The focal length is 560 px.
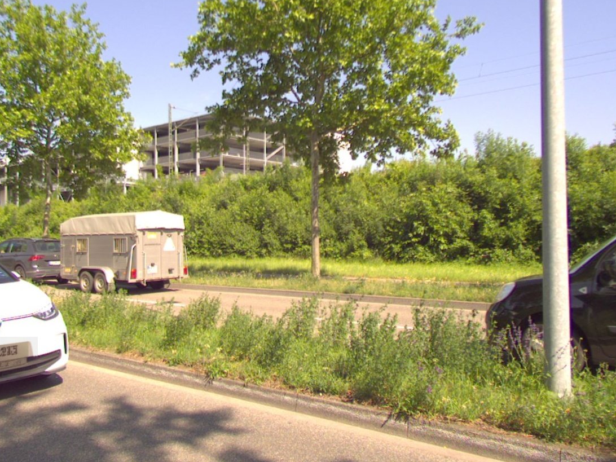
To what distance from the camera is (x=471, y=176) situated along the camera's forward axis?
28.3m

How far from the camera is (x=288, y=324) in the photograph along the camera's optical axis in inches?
393

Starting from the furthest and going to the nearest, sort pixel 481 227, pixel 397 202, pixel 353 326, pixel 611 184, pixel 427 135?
pixel 397 202 → pixel 481 227 → pixel 611 184 → pixel 427 135 → pixel 353 326

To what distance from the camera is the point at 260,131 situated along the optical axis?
2093cm

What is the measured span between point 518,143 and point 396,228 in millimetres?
8235

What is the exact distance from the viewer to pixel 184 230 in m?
14.5

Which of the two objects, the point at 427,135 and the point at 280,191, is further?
the point at 280,191

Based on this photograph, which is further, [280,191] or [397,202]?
[280,191]

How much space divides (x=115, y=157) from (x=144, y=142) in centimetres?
172

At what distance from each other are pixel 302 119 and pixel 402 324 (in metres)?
8.50

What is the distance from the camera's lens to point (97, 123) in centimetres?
2331

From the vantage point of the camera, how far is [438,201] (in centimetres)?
2609

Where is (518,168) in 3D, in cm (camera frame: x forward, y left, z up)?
(2849, -994, 288)

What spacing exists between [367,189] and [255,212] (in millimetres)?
7266

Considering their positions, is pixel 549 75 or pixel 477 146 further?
pixel 477 146

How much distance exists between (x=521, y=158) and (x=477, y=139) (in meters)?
4.41

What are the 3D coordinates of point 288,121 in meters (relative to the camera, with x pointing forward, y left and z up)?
(19.04, 0.67, 3.59)

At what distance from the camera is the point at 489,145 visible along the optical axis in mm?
32076

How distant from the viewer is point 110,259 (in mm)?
15038

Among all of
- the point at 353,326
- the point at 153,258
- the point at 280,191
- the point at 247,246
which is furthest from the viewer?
the point at 280,191

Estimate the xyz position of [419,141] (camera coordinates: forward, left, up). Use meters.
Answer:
(17.62, -3.32, 2.62)

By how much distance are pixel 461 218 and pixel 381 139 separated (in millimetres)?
10822

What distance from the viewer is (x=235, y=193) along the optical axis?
128 ft
